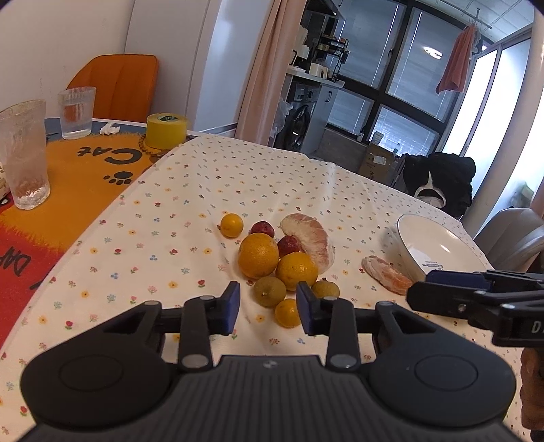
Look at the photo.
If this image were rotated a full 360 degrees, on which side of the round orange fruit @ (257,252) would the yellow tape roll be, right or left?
left
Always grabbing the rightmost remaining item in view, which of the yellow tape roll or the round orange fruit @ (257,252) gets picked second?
the yellow tape roll
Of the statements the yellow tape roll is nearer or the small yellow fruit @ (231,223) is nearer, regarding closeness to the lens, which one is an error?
the yellow tape roll is nearer
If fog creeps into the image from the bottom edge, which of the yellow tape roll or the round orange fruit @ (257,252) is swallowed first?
the round orange fruit
